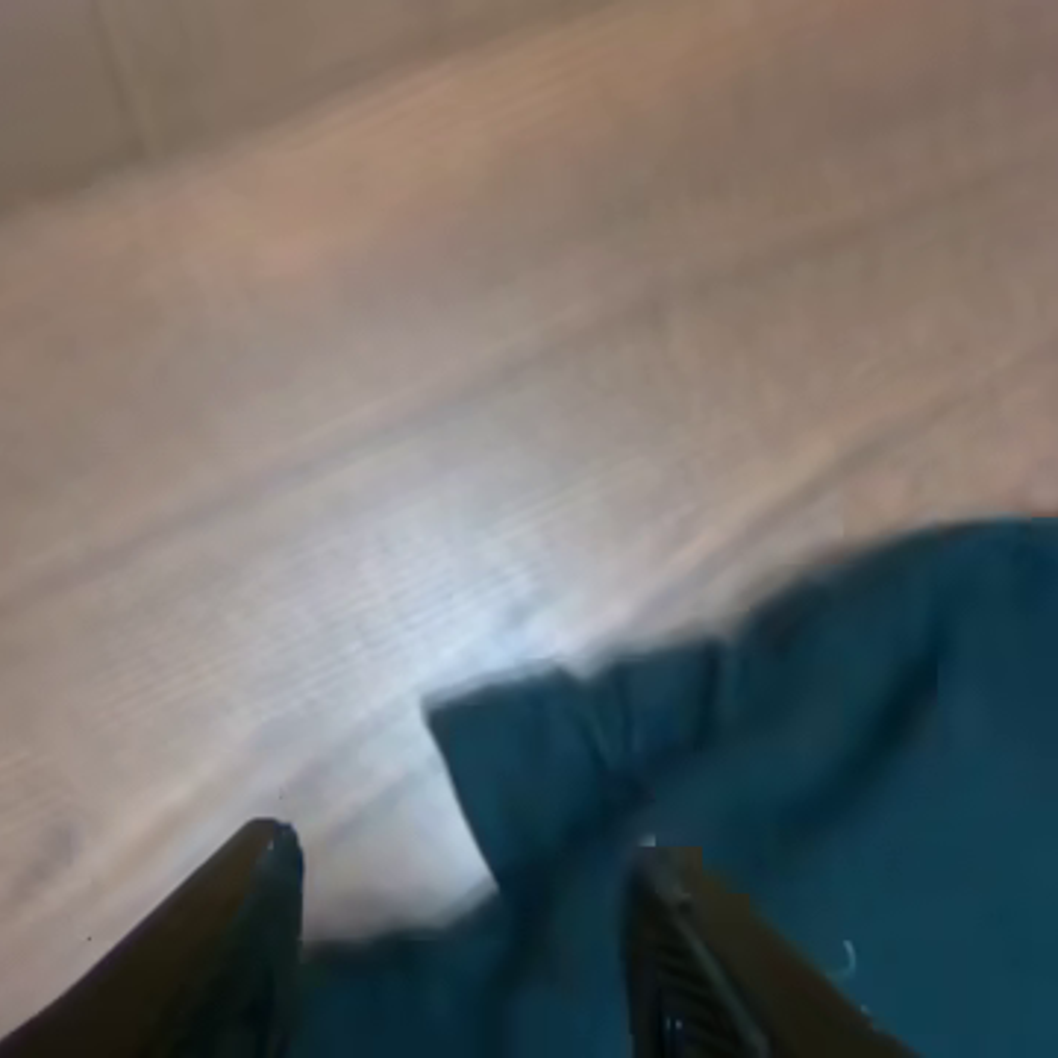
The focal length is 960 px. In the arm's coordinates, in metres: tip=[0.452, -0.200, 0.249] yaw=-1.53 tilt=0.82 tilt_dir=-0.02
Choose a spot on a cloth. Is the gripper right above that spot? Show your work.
Cloth: at (868, 747)
Where the gripper would land: (417, 886)
Error right in the image ~ 0.165 m
Error up in the image ~ 0.049 m
Image right, in the arm's axes = (cos(yaw), sin(yaw)) = (cos(-1.53), sin(-1.53)) = (0.041, -0.999)
Image up, in the arm's axes = (-sin(yaw), cos(yaw)) = (0.999, 0.041)
Move = error right * image right + error up * image up = 0.165 * (0.041, -0.999) + 0.049 * (0.999, 0.041) = (0.056, -0.163) m
Goal = tip + move = (0.452, -0.200) + (0.056, -0.163) = (0.508, -0.363) m
Length of the move = sqrt(0.056**2 + (-0.163)**2) = 0.172 m
Lined up (within 0.02 m)? 0.172 >= 0.02, so no
